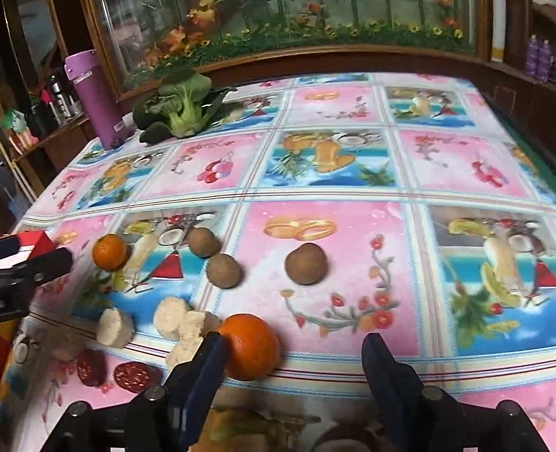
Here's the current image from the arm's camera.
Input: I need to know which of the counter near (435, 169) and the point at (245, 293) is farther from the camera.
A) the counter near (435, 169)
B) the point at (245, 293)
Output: A)
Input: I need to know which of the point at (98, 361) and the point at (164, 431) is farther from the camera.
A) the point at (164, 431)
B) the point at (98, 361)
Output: B)
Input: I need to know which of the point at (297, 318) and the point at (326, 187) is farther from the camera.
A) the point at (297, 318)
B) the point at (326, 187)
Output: B)
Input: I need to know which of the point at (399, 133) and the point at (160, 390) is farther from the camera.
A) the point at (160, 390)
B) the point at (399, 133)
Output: B)
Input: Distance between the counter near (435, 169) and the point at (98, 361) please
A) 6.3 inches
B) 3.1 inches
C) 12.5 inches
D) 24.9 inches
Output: C)
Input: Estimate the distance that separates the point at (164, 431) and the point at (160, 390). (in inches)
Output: 0.5 inches.
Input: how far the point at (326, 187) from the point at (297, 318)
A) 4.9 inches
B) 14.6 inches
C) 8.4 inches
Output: A)
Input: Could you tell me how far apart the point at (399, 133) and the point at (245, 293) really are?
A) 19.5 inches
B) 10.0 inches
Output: B)
